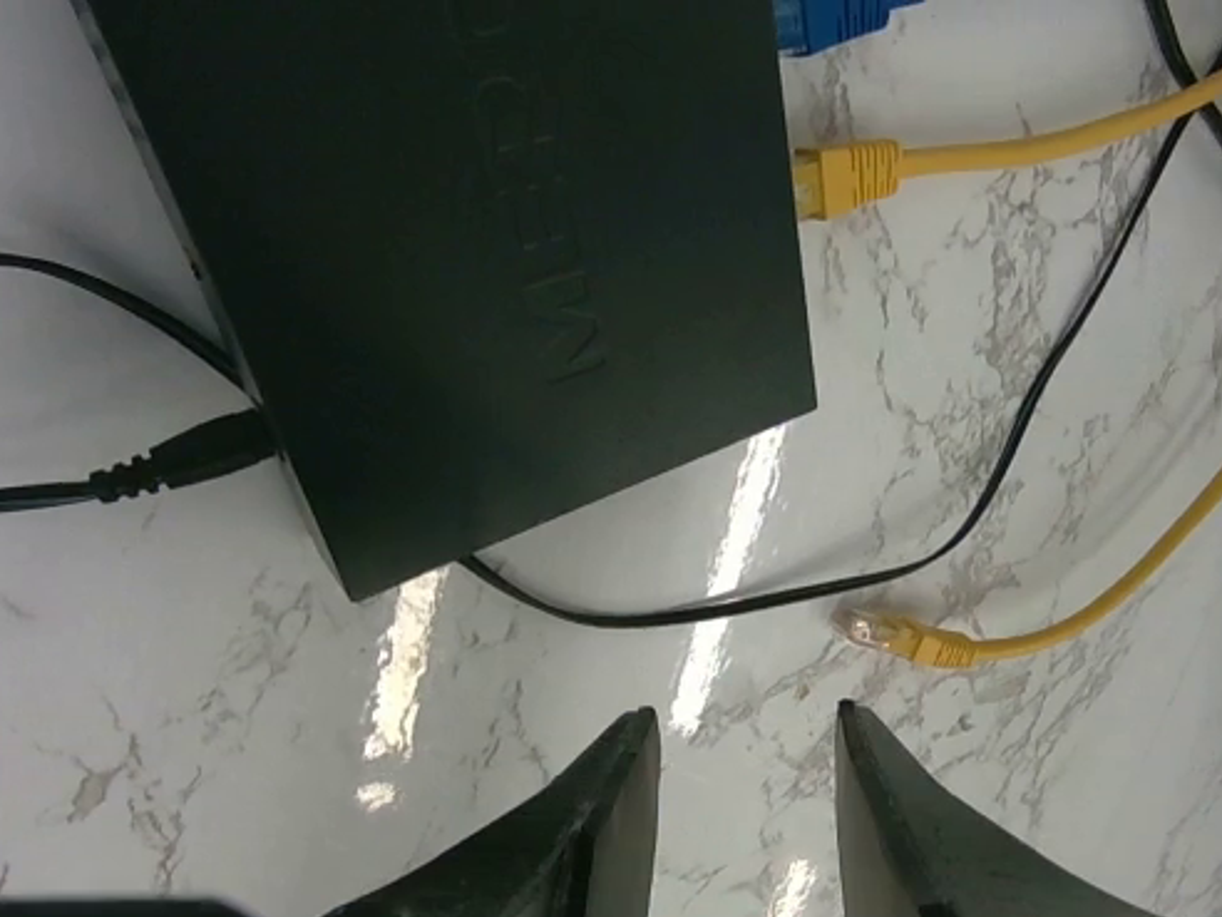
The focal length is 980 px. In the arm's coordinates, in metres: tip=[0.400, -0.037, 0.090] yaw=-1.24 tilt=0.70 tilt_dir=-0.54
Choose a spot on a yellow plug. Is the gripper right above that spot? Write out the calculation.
Yellow plug: at (840, 180)
Where the gripper would land: (543, 549)
Gap right in the image: about 0.062 m
Gap up in the image: about 0.073 m
Image right, in the arm's axes = (cos(yaw), sin(yaw)) = (cos(-1.24), sin(-1.24)) = (0.325, -0.946)
Image up, in the arm's axes = (-sin(yaw), cos(yaw)) = (0.946, 0.325)
Move = gap right * image right + gap up * image up = 0.062 * (0.325, -0.946) + 0.073 * (0.946, 0.325) = (0.089, -0.035) m
New position = tip + move = (0.400, -0.037) + (0.089, -0.035) = (0.489, -0.072) m
Length of the move = sqrt(0.089^2 + (-0.035)^2) = 0.096 m
Lined up (within 0.02 m)? 0.096 >= 0.02, so no
